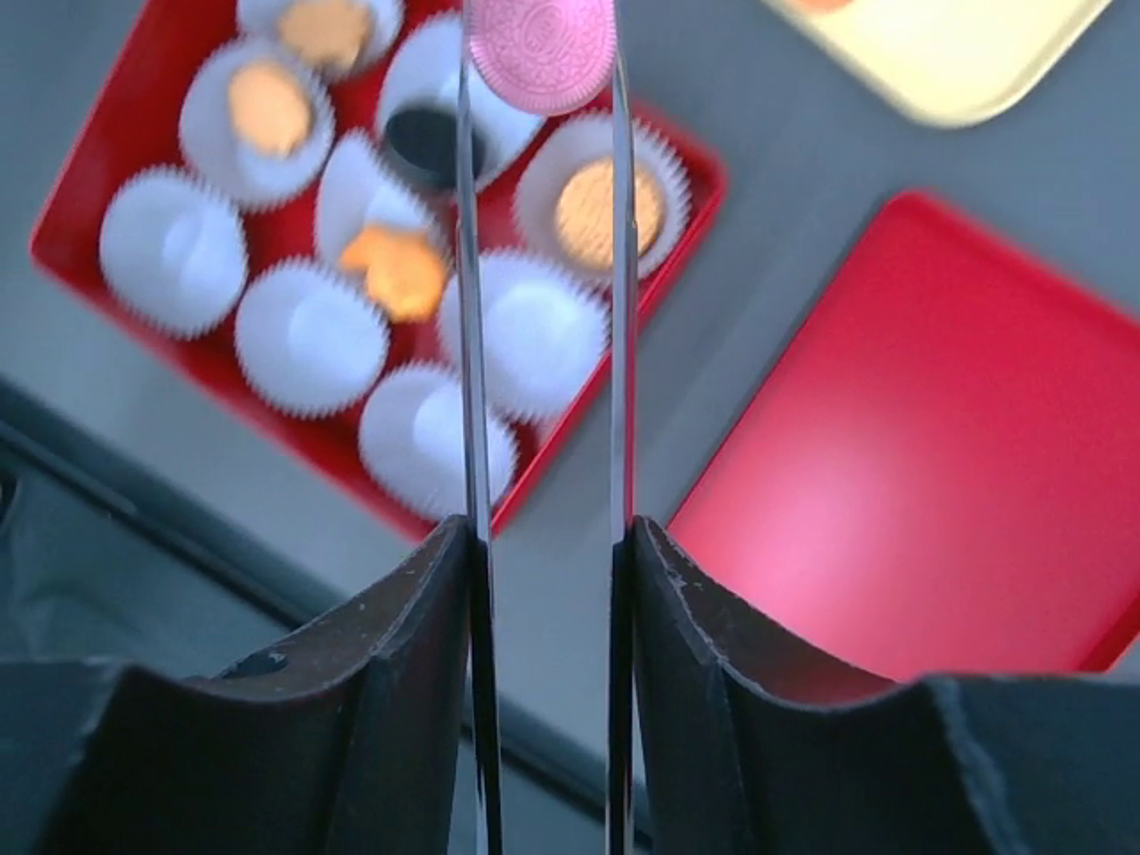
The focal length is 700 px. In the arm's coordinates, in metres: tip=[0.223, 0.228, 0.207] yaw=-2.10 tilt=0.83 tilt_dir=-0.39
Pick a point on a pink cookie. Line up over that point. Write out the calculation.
Pink cookie: at (544, 54)
Where the gripper would land: (615, 453)
Gap right in the picture ≈ -0.009 m
Gap up in the picture ≈ 0.117 m
Picture right, in the arm's axes = (cos(yaw), sin(yaw)) = (cos(-2.10), sin(-2.10)) = (-0.505, -0.863)
Picture up, in the arm's axes = (-sin(yaw), cos(yaw)) = (0.863, -0.505)
Move = gap right × picture right + gap up × picture up = -0.009 × (-0.505, -0.863) + 0.117 × (0.863, -0.505) = (0.106, -0.051) m
Goal = tip + move = (0.223, 0.228) + (0.106, -0.051) = (0.329, 0.177) m
Length of the move = √(0.106² + (-0.051)²) = 0.118 m
Lined up before the move (within 0.02 m)? 0.118 ≥ 0.02, so no
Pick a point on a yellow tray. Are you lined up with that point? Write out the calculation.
Yellow tray: at (952, 63)
Where the gripper would land: (615, 453)
Gap right in the picture ≈ 0.146 m
Gap up in the picture ≈ 0.176 m
Picture right, in the arm's axes = (cos(yaw), sin(yaw)) = (cos(-2.10), sin(-2.10)) = (-0.505, -0.863)
Picture up, in the arm's axes = (-sin(yaw), cos(yaw)) = (0.863, -0.505)
Move = gap right × picture right + gap up × picture up = 0.146 × (-0.505, -0.863) + 0.176 × (0.863, -0.505) = (0.078, -0.215) m
Goal = tip + move = (0.223, 0.228) + (0.078, -0.215) = (0.301, 0.013) m
Length of the move = √(0.078² + (-0.215)²) = 0.229 m
Lined up (within 0.02 m)? 0.229 ≥ 0.02, so no
